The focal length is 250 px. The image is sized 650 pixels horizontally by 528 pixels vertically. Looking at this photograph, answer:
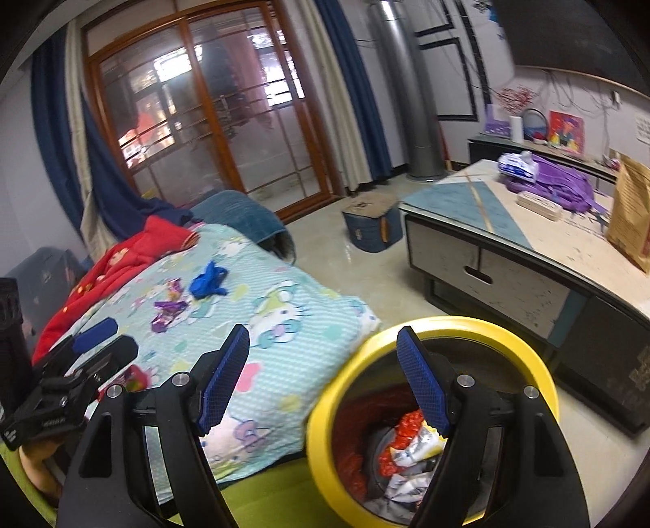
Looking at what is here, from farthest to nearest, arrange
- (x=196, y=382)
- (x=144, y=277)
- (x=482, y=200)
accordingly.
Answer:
(x=482, y=200) → (x=144, y=277) → (x=196, y=382)

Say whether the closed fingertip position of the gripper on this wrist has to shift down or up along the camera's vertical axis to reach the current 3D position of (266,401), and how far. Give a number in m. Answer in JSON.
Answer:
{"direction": "down", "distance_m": 0.091}

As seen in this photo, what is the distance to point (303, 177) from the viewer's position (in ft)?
7.11

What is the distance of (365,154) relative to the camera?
6.315 feet

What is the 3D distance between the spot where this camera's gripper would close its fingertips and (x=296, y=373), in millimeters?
121

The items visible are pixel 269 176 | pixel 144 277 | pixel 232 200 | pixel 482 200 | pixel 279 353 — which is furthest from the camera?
pixel 269 176

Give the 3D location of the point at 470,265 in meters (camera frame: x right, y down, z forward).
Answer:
(0.437, -0.005, 0.648)

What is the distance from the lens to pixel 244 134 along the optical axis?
1.76m

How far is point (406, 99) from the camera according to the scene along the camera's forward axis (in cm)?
171.7

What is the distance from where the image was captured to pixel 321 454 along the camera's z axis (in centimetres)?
19.4

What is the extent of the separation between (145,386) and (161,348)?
78 mm

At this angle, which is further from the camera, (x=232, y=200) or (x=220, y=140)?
(x=220, y=140)

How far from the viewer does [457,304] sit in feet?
2.75

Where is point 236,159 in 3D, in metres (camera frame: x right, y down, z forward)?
(-0.707, -0.876, 1.808)

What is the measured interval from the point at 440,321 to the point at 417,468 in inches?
11.02

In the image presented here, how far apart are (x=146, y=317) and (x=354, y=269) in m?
1.05

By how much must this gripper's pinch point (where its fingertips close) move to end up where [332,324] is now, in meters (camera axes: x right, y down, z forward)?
(0.009, 0.027, 0.139)

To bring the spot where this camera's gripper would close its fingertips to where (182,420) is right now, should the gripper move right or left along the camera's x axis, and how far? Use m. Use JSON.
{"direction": "left", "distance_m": 0.044}

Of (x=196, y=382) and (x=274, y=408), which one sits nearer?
(x=196, y=382)

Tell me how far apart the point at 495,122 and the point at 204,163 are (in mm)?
2340

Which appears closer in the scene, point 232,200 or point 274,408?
point 274,408

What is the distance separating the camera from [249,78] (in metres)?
1.56

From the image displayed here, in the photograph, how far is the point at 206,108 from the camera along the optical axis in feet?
4.81

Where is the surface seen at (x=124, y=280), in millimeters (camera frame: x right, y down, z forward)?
(-571, 39, 550)

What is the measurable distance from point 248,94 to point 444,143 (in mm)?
1846

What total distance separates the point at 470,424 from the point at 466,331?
0.25 m

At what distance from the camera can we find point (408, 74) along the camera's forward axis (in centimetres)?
154.8
